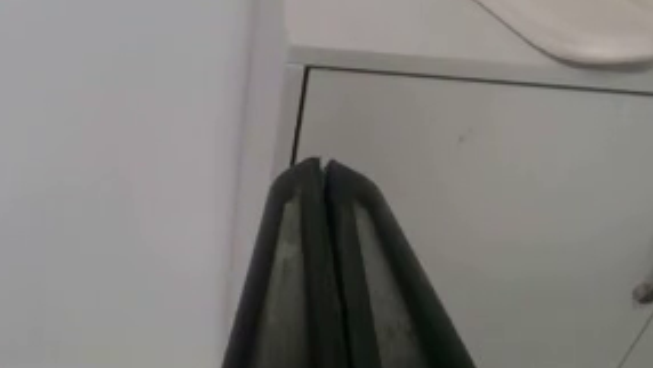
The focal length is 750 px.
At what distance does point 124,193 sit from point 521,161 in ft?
1.577

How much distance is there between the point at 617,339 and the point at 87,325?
0.620m

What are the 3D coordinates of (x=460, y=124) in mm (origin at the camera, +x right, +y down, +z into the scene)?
(69, -32, 405)

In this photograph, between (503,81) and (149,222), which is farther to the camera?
(149,222)

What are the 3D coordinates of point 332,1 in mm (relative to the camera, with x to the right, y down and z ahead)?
(1, -101, 413)

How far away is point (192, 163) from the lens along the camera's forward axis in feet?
2.510

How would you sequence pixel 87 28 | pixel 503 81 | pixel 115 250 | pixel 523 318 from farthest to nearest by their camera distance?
pixel 115 250 → pixel 87 28 → pixel 523 318 → pixel 503 81

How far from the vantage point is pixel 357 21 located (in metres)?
0.396

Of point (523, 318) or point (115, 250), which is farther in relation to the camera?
point (115, 250)

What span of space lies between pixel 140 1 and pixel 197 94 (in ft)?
0.351

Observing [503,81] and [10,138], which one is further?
[10,138]

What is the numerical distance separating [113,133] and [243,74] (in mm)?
149

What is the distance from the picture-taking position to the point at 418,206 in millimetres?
437

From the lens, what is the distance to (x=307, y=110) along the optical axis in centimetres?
38.4

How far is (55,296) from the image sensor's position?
2.804 feet

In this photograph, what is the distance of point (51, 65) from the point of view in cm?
68.3

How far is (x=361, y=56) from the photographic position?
37.1cm

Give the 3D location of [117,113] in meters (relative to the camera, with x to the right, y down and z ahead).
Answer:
(-0.212, -0.071, 0.721)

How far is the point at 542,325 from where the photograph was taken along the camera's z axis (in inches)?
20.57

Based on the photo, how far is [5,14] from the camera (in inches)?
25.62

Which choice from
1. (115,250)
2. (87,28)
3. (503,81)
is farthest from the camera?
(115,250)

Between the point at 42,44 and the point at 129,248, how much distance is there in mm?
256

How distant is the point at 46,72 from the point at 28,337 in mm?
380
